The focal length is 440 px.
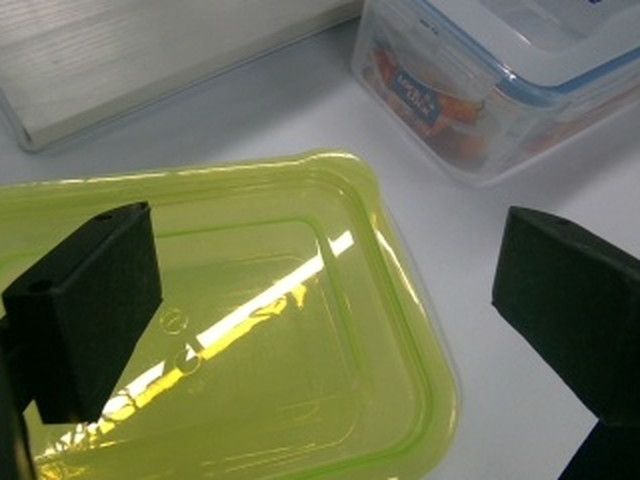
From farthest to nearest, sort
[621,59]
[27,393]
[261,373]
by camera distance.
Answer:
1. [621,59]
2. [261,373]
3. [27,393]

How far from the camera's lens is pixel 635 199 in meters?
0.254

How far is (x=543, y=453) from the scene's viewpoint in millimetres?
171

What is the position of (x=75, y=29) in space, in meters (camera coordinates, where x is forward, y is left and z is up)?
(0.232, 0.135, 0.117)

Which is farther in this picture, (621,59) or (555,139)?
(555,139)

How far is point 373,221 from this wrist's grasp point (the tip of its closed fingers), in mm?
110

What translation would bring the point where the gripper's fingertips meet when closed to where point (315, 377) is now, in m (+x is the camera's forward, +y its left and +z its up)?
(0.063, 0.001, -0.058)

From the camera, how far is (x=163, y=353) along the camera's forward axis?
6.48 inches

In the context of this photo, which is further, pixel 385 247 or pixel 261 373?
pixel 385 247

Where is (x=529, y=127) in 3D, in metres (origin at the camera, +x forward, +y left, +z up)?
(0.194, -0.091, 0.049)

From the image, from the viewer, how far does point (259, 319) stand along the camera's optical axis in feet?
0.587

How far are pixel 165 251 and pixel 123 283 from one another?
10.6 centimetres

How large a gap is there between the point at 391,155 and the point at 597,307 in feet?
0.561

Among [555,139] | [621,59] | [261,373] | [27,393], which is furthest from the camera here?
[555,139]

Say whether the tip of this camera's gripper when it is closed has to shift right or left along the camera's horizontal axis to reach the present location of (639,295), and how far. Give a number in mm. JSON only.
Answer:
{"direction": "right", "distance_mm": 53}

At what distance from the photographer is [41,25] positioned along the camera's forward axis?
22.8 centimetres

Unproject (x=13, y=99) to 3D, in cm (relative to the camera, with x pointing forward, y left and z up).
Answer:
(20.1, 14.9, 6.8)

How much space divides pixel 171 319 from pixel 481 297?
5.41 inches

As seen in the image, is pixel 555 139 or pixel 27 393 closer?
pixel 27 393

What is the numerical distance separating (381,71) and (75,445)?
0.225 meters

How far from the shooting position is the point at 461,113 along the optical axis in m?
0.209

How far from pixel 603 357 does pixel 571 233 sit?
0.024 metres

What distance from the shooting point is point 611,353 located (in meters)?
0.077

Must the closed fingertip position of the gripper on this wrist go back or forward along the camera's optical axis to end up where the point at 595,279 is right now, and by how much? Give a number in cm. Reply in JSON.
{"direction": "back", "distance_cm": 2.8}

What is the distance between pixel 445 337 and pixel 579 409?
60mm

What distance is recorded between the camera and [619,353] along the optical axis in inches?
2.98

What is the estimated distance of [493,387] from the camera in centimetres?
18.2
